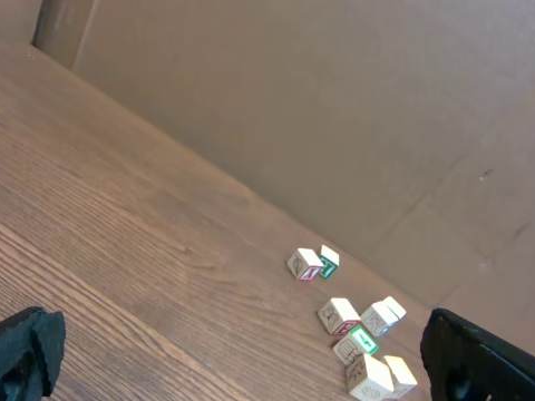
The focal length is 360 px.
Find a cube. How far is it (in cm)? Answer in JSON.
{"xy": [338, 315], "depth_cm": 41.2}
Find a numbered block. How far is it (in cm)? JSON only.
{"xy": [368, 373], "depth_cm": 34.7}
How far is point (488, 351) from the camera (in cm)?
7.0
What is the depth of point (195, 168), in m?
0.593
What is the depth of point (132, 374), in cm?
25.9
